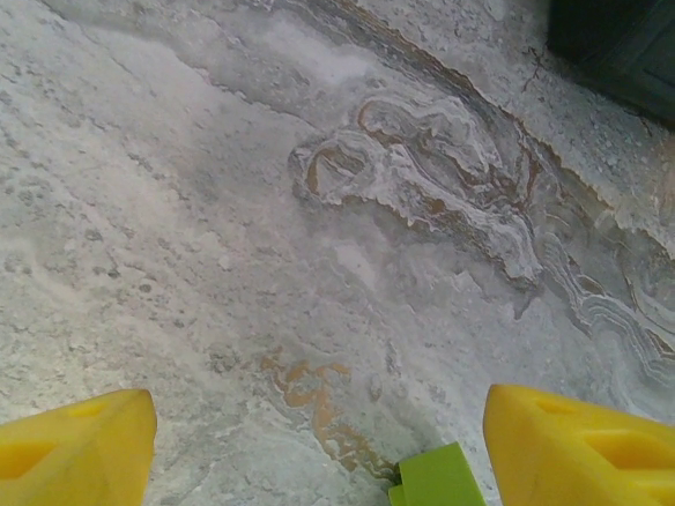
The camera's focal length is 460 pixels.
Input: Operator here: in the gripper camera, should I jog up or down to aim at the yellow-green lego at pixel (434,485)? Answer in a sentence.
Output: Move down in the image.
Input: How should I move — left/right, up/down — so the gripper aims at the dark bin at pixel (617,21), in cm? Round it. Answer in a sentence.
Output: That's 10 cm to the right and 7 cm up.
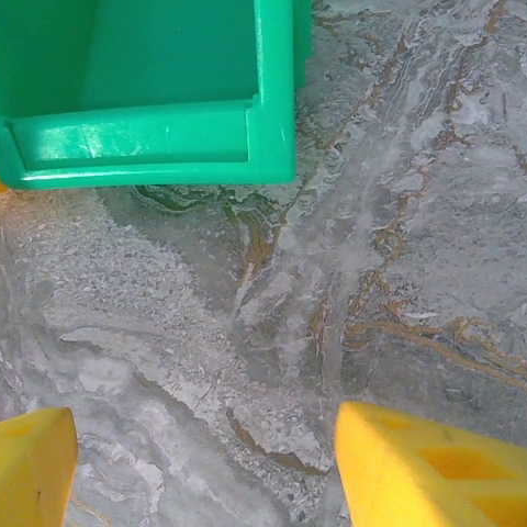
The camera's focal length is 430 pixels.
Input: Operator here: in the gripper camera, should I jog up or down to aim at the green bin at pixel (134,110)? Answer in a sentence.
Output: Move up in the image.
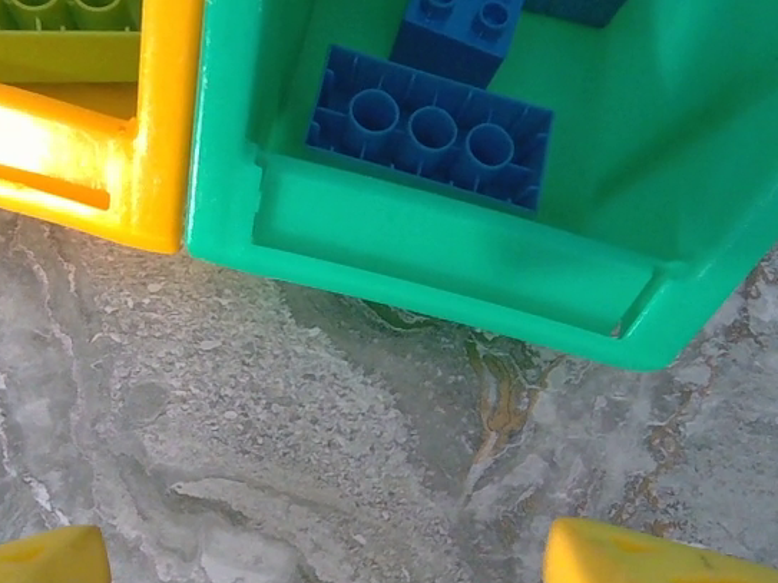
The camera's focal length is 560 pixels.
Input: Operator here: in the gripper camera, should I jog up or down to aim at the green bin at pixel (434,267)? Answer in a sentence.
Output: Move up in the image.
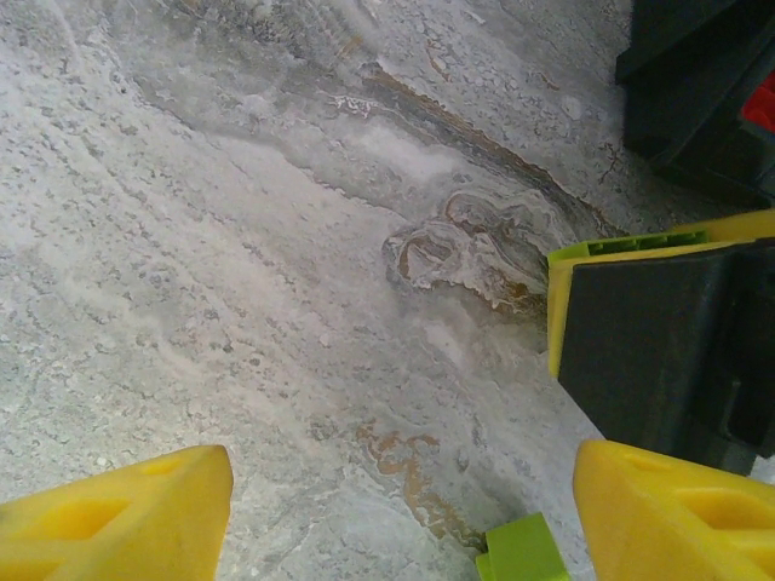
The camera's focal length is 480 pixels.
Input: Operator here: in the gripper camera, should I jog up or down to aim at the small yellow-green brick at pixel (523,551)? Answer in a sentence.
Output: Move down in the image.
